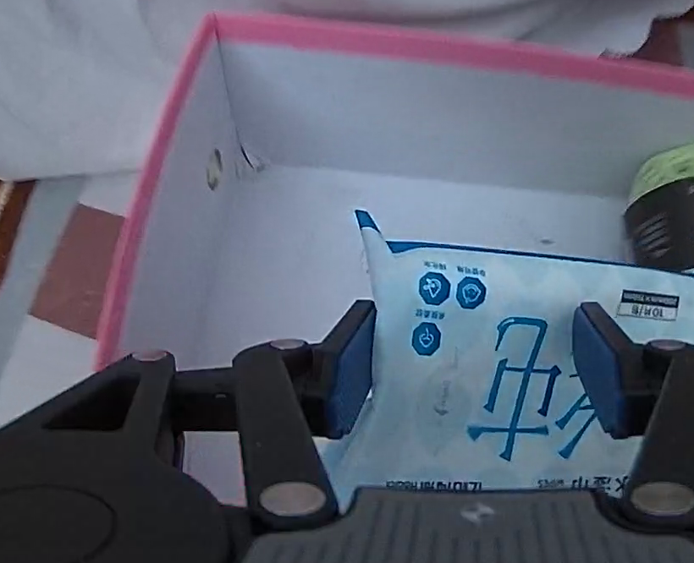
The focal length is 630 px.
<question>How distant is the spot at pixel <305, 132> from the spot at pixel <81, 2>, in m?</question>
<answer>0.128 m.</answer>
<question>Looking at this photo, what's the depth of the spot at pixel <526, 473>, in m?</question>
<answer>0.143 m.</answer>
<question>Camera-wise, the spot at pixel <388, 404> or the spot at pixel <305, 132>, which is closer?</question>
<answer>The spot at pixel <388, 404>.</answer>
